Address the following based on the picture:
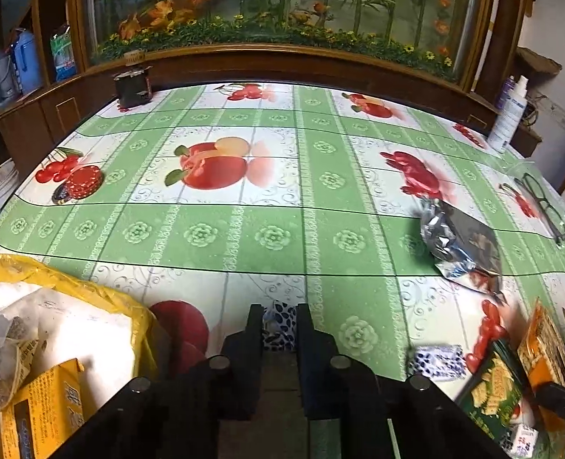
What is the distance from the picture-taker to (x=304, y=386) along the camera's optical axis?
7.0 cm

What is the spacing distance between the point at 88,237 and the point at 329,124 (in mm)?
285

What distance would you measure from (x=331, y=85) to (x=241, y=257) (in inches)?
41.19

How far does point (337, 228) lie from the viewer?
18.4 centimetres

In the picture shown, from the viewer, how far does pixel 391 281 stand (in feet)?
0.514

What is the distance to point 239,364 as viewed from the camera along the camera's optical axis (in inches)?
3.06

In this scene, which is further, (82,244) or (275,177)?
(275,177)

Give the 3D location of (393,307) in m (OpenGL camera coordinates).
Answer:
(0.067, -0.047, -0.144)

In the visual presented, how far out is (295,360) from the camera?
0.120m

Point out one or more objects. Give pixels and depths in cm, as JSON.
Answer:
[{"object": "tablecloth", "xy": [249, 229], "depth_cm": 17.6}, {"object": "small blue-and-white candy", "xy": [278, 334], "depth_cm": 12.9}, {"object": "yellow bag", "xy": [57, 280], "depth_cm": 9.7}]

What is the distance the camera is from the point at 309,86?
0.400m

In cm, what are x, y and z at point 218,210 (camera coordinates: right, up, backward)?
(-4.6, 1.4, -18.7)

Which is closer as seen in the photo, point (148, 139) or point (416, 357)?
point (416, 357)

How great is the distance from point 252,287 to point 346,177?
0.445 feet

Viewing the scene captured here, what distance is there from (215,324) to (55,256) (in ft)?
0.467

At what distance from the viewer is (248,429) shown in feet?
0.308

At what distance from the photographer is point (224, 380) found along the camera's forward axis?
70mm
